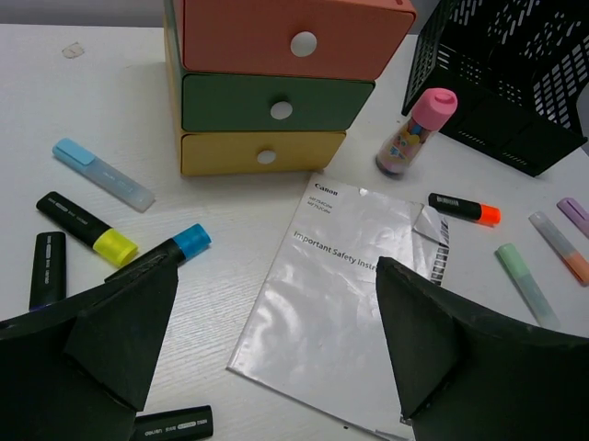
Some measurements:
1. For this photo, is the point at (x=299, y=67) or the point at (x=473, y=410) closer to the camera? Reply in plain English.
The point at (x=473, y=410) is closer.
2. need distance the point at (x=409, y=16) to the point at (x=146, y=46)
Answer in centimeters. Reply in plain English.
Looks like 37.3 centimeters.
3. Camera distance of the point at (x=352, y=182)? Answer in centimeters. Reply in plain English.
About 48.4 centimeters.
4. Distance of the point at (x=146, y=46) from the lens? Answer in centimeters. Reply in plain English.
It's roughly 50.1 centimeters from the lens.
5. The point at (x=279, y=21): less than 60 centimeters from camera?
Yes
